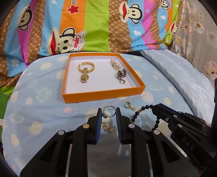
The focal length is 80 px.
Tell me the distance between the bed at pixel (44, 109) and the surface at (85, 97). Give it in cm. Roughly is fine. Close to 11 cm.
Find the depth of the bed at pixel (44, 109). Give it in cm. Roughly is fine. Depth: 15 cm.
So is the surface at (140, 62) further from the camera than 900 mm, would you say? No.
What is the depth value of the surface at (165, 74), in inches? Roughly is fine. 13 in from the camera.
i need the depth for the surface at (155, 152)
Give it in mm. About 44 mm.
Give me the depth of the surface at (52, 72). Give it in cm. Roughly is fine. Close to 24 cm.
